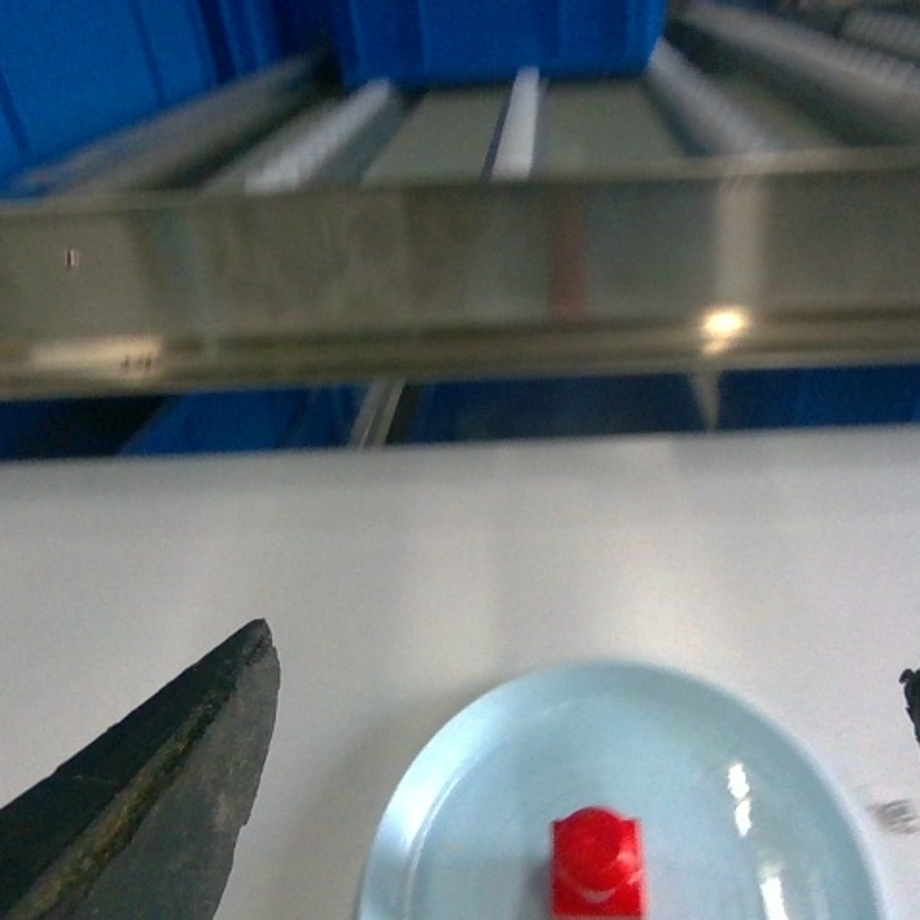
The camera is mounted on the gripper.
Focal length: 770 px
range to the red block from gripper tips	18 centimeters
